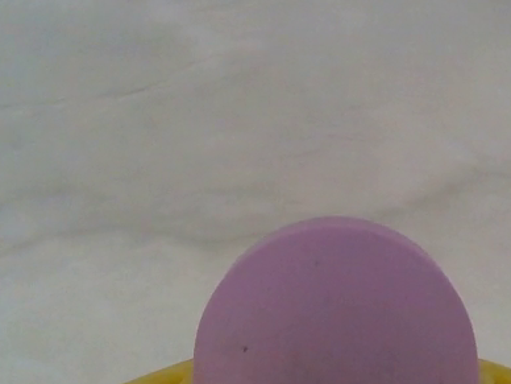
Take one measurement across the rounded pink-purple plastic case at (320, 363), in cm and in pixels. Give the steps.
Physical span ≈ 3.8 cm
Opposite edges: (194, 363), (477, 363)
Span in the image = 477 - 194 = 283 px
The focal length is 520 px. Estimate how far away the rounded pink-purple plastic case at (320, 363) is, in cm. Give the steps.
Depth = focal length × physical span / span in the image = 520 × 3.8 / 283 = 7.0 cm
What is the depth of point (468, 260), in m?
0.18
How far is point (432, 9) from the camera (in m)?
0.19
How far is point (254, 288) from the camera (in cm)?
6.9
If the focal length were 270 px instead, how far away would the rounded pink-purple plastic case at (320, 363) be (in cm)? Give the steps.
Depth = focal length × physical span / span in the image = 270 × 3.8 / 283 = 3.6 cm
